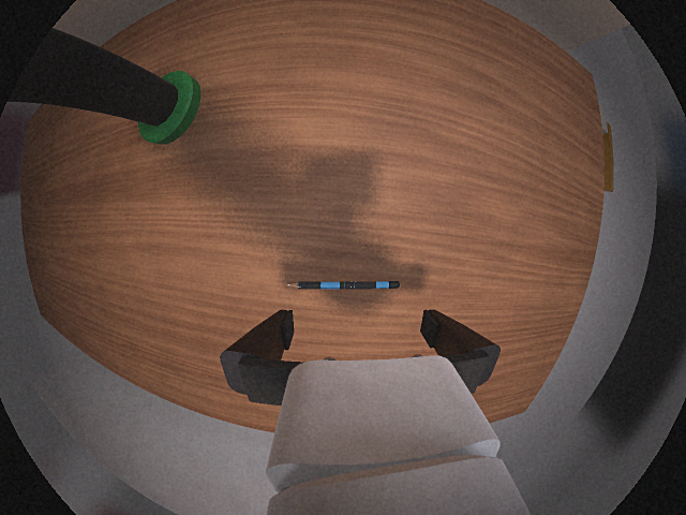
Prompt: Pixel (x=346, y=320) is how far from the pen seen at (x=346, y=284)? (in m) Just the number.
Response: 0.045

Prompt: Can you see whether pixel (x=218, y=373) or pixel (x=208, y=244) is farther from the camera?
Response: pixel (x=218, y=373)

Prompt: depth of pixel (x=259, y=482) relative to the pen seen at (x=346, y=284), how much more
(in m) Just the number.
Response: 0.099

